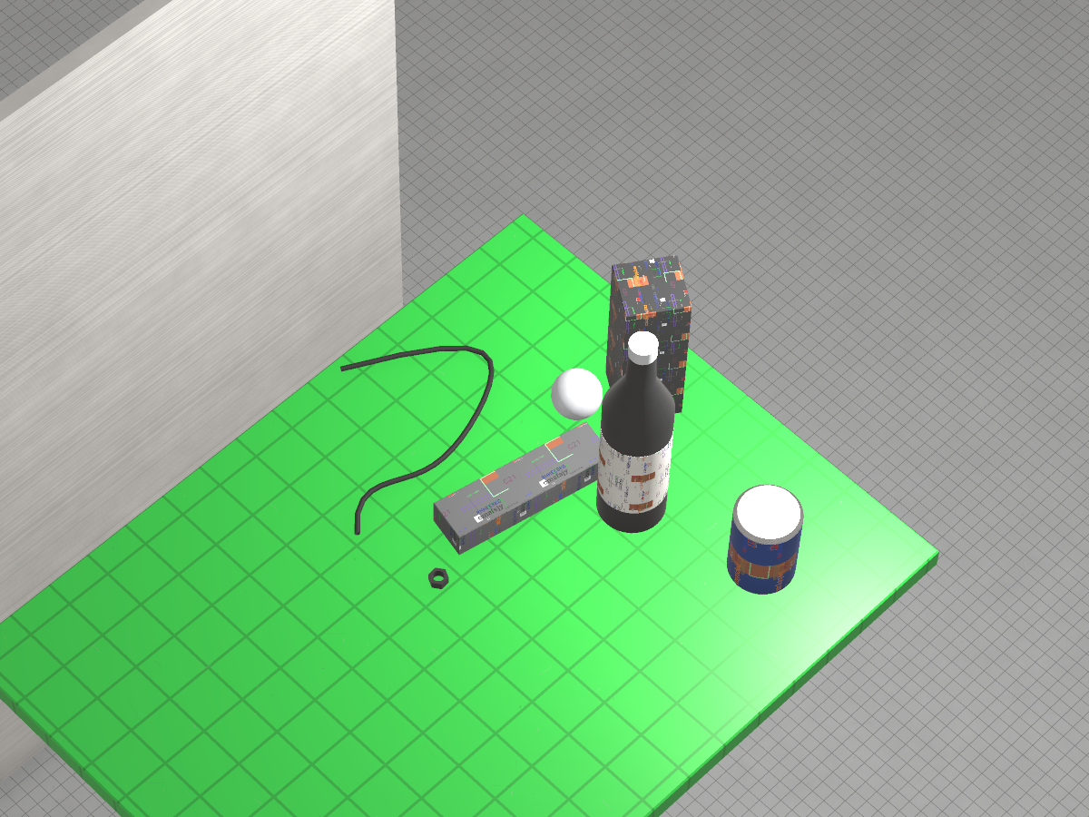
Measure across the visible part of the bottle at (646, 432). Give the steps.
Real size ≈ 7.4 cm
Edge pixels: (601, 429), (672, 434)
Size in pixels = sqrt((672 - 601)^2 + (434 - 429)^2) = 71 px
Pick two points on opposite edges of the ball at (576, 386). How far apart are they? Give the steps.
Real size ≈ 5.5 cm
Edge pixels: (576, 369), (576, 419)
Size in pixels = 419 - 369 = 50 px
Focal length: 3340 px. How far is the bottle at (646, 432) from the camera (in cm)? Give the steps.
Distance from the camera = focal length * real size / size in pixels = 3340 * 7.4 / 71 = 348.1 cm
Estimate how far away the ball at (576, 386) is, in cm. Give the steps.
Distance from the camera = focal length * real size / size in pixels = 3340 * 5.5 / 50 = 367.4 cm
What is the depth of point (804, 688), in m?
4.344
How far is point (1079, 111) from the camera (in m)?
4.891
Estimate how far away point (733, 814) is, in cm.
424.0
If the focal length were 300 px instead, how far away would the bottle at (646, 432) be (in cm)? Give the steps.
Distance from the camera = focal length * real size / size in pixels = 300 * 7.4 / 71 = 31.3 cm
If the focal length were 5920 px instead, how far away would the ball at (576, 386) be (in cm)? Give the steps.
Distance from the camera = focal length * real size / size in pixels = 5920 * 5.5 / 50 = 651.2 cm
